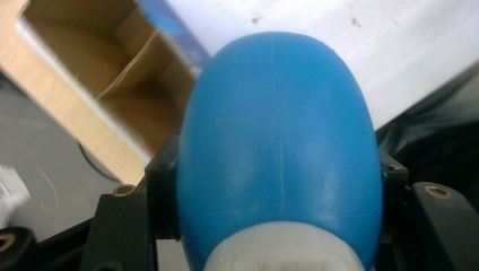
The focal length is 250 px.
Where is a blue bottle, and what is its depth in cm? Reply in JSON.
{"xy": [278, 164], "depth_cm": 6.5}
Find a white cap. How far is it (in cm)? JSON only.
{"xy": [275, 245], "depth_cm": 5.6}
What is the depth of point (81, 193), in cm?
129.3
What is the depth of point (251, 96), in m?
0.072
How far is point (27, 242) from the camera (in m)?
0.059
